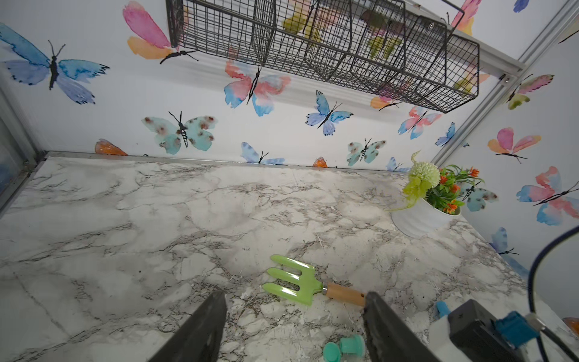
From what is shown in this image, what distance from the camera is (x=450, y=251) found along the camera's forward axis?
55.6 cm

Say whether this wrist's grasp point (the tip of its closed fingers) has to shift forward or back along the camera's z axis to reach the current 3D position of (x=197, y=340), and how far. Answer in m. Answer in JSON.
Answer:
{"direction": "back", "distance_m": 0.025}

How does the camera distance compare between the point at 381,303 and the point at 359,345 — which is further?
the point at 359,345

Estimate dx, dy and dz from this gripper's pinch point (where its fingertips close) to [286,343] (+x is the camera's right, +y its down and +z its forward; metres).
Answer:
(-0.009, 0.172, 0.209)

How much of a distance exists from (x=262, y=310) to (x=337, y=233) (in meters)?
0.23

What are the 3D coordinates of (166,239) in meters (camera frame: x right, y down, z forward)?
(-0.219, 0.090, 0.355)

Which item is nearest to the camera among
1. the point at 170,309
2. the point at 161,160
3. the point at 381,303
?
the point at 381,303

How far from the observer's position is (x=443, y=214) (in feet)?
1.50

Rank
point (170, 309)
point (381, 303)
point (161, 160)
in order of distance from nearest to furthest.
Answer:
point (381, 303) → point (170, 309) → point (161, 160)

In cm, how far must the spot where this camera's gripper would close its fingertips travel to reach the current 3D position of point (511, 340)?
14.5

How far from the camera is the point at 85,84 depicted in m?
0.37

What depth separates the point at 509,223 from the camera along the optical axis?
649 millimetres

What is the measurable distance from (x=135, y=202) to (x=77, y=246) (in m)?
0.10

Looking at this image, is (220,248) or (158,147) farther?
(158,147)

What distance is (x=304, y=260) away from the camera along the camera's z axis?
0.41 m

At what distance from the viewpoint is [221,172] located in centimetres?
50.3

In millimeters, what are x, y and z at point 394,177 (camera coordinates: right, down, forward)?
(374, -25, 743)

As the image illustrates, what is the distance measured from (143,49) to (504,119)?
99.6cm

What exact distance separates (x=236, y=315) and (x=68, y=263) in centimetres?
25.2

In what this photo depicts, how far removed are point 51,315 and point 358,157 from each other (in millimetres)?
738

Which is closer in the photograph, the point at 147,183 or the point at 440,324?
the point at 440,324

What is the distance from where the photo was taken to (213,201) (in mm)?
438

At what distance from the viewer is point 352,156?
69.2 centimetres

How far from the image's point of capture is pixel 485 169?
2.304ft

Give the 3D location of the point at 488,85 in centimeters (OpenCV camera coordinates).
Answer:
(62.4, -29.6, 64.5)

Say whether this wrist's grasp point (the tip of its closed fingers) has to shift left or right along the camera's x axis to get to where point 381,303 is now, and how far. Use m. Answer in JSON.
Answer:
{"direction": "right", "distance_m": 0.035}

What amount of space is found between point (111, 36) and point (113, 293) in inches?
15.06
